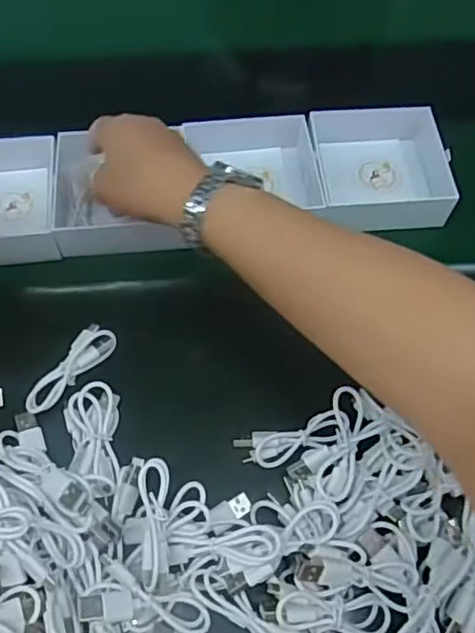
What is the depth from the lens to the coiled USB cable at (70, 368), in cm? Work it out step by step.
Edge pixels: (27, 412), (109, 330)
Physical size parallel to the image plane ≈ 7.8 cm
Apparent size = √((109 - 27)² + (412 - 330)²) = 116 px
Focal length ≈ 600 px
Distance from the camera = focal length × physical size / apparent size = 600 × 7.8 / 116 = 40.3 cm
